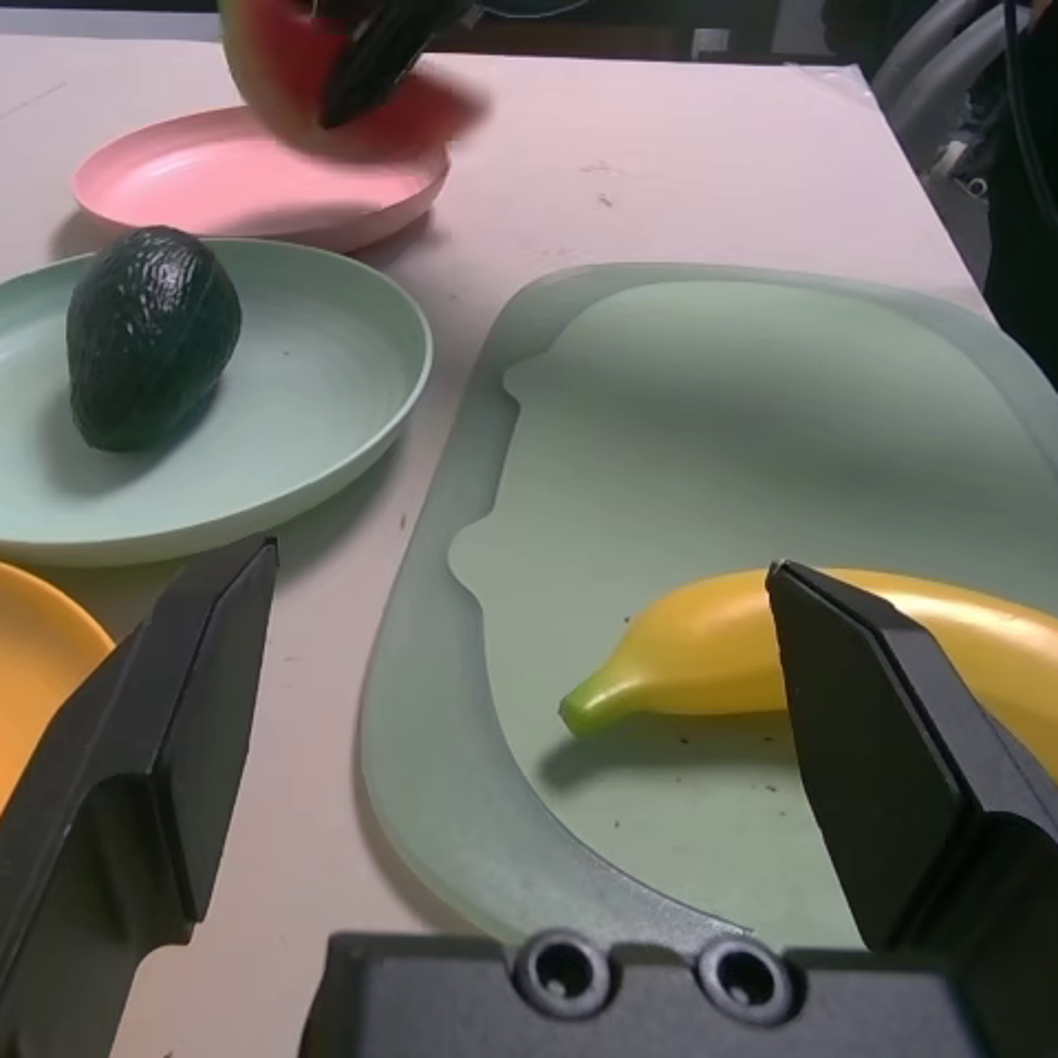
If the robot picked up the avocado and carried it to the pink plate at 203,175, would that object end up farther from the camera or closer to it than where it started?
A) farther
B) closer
A
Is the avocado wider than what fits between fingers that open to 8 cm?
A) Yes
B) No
B
